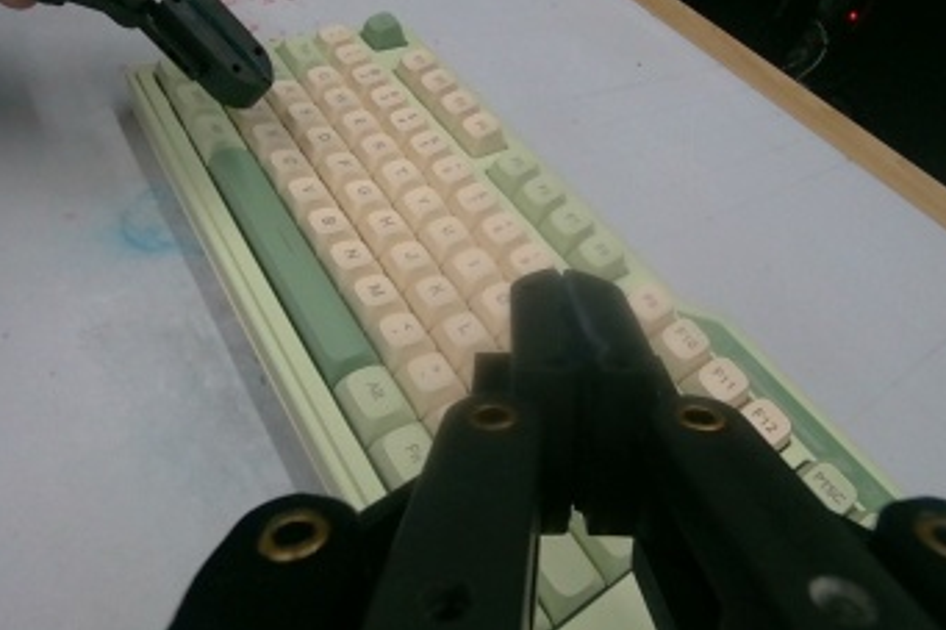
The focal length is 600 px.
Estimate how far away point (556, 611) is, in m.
0.157
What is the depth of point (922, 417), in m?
0.266
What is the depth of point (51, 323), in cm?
20.8
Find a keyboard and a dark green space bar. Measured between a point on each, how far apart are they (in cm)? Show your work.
Keyboard: at (375, 203), depth: about 23.7 cm
Dark green space bar: at (334, 339), depth: about 19.4 cm
Gap in the image plane: about 5.1 cm
Depth gap = 23.7 - 19.4 = 4.3 cm
Total distance = sqrt(gap in the image plane^2 + depth gap^2) = sqrt(5.1^2 + 4.3^2) = 6.7 cm
